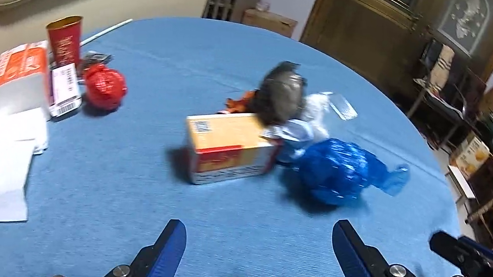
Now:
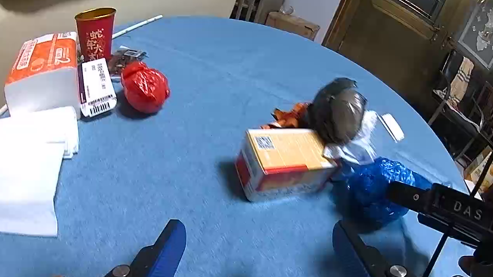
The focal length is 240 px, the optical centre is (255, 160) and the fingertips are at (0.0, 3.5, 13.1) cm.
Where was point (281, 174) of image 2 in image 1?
[216, 154]
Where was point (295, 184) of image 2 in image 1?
[237, 166]
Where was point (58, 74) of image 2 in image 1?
[28, 80]
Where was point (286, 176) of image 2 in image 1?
[222, 156]
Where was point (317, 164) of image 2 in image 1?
[254, 144]
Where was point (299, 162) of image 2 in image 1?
[234, 143]
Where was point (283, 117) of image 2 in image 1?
[233, 105]
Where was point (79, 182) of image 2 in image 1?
[47, 173]
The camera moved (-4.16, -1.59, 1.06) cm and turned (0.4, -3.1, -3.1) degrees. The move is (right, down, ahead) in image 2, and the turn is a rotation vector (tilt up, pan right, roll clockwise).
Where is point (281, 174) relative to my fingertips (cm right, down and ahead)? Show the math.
Match in image 1: (216, 154)
Lens distortion: small
Without the rotation = (216, 154) rotated by (-0.4, 3.1, 3.1) degrees = (230, 154)
Shift in x = 230 - 281 = -51 px
Pixels from centre = 230 - 255 = -25 px
Depth = (focal length × move right - pixels from centre × move ahead) / shift = (240 × (-4.16) - (-25) × 1.06) / (-51) = (-998.4 - (-26.5)) / (-51) = -971.9 / (-51) = 19.1 cm
Right of the camera = (x - centre x) × depth / focal length = (281 - 255) × 19.1 / 240 = 2.1 cm
Down from the camera = (y - centre y) × depth / focal length = (174 - 160) × 19.1 / 240 = 1.1 cm
Offset = (right, down, depth) - fingertips = (2.1, 1.1, 19.1) - (0.0, 3.5, 13.1) = (2.1, -2.4, 6.0) cm
Between the fingers? no
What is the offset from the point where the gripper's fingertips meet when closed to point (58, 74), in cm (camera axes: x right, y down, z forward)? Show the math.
Match in image 1: (28, 80)
Lens distortion: too large to triangulate
Depth by eye ≈ 16.1 cm
Right of the camera ≈ -19.1 cm
Down from the camera ≈ -8.4 cm
Offset = (right, down, depth) - fingertips = (-19.1, -8.4, 16.1) - (0.0, 3.5, 13.1) = (-19.1, -11.9, 3.0) cm
Between the fingers? no
